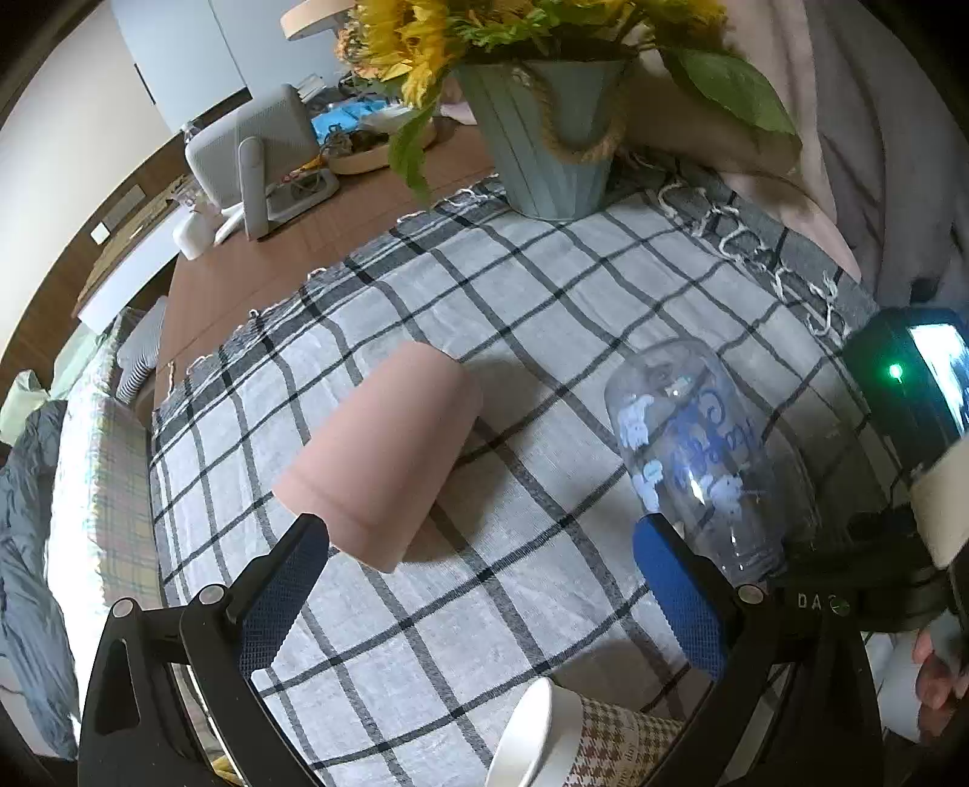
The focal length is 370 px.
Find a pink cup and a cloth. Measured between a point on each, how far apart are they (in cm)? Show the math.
Pink cup: at (371, 471), depth ≈ 15.3 cm
Cloth: at (398, 678), depth ≈ 16.2 cm
Offset across the image ≈ 12.1 cm
Depth offset = 16.2 − 15.3 = 0.9 cm
Total distance = √(offset across the image² + depth offset²) = √(12.1² + 0.9²) = 12.1 cm
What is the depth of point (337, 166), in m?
0.428
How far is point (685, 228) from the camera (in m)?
0.281
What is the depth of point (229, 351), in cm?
30.1
